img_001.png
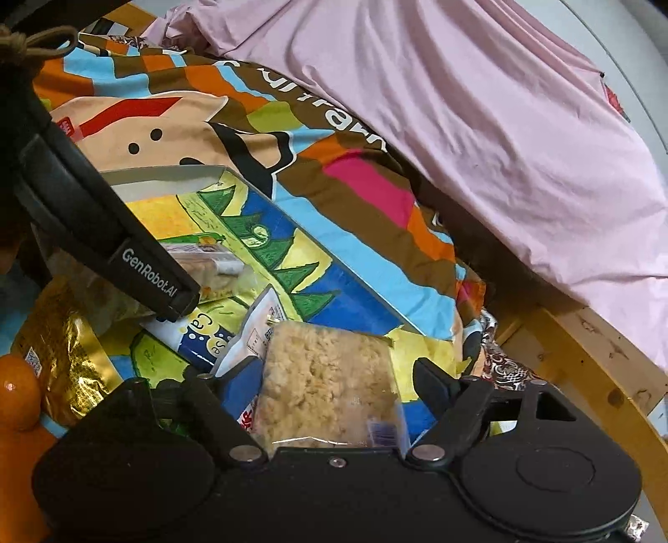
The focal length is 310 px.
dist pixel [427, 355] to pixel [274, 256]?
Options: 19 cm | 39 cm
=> 19 cm
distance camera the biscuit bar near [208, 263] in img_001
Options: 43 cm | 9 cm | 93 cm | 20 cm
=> 20 cm
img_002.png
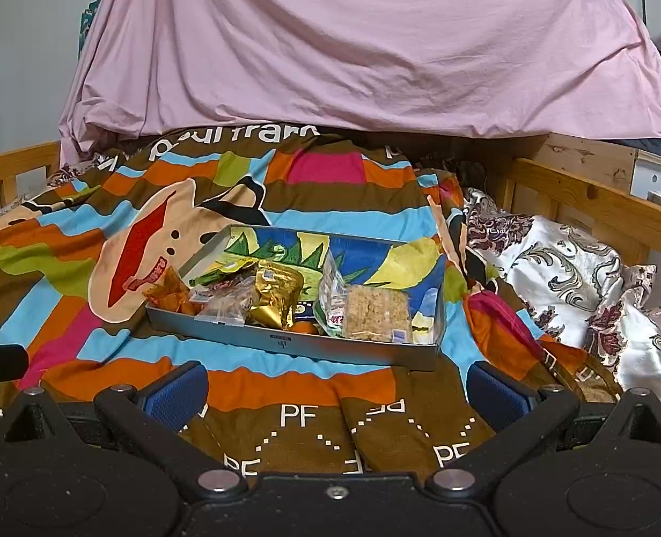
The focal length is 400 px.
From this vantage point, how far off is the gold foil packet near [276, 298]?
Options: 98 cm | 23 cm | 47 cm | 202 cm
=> 47 cm
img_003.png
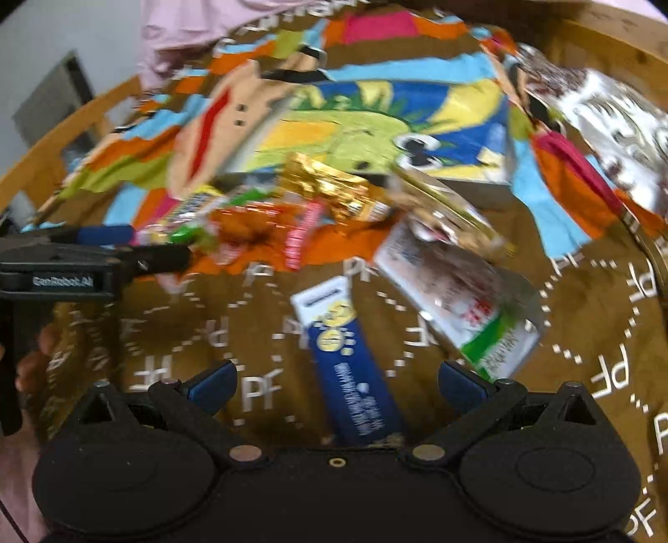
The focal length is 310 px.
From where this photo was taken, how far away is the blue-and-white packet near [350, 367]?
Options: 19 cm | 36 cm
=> 19 cm
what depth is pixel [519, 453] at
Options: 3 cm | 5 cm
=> 5 cm
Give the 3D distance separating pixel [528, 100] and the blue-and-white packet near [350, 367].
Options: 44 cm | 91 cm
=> 44 cm
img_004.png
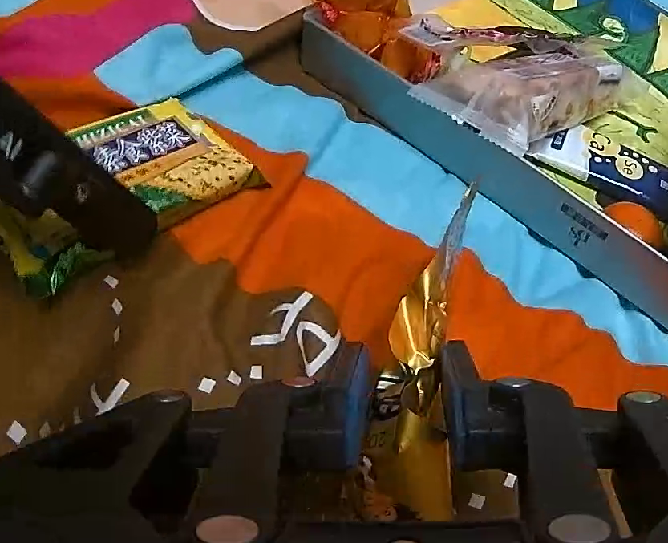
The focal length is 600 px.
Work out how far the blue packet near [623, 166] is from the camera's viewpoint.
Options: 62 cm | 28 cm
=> 28 cm
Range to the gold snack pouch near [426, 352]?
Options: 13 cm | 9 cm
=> 13 cm
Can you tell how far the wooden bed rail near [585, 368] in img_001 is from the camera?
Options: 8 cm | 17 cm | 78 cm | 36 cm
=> 36 cm
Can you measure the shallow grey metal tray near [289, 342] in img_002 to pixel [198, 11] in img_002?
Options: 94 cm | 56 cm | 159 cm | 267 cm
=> 94 cm
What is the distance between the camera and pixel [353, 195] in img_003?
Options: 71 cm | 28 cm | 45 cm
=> 28 cm
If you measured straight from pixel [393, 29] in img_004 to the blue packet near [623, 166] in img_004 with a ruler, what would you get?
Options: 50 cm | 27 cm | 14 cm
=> 14 cm
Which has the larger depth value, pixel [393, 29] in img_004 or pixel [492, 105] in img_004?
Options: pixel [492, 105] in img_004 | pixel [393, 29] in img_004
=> pixel [393, 29] in img_004
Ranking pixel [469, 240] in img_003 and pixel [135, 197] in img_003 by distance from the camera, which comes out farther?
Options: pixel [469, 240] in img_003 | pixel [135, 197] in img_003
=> pixel [135, 197] in img_003
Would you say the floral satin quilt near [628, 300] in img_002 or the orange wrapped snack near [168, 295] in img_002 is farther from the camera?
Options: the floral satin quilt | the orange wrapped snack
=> the orange wrapped snack
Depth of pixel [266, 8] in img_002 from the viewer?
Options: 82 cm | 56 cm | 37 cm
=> 82 cm
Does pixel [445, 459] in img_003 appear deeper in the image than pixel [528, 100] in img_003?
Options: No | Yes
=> No
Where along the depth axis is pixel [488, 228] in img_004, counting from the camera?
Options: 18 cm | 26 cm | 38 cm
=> 26 cm
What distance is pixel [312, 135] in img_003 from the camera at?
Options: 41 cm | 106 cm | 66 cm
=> 41 cm
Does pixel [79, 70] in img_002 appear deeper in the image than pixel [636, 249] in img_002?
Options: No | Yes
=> Yes
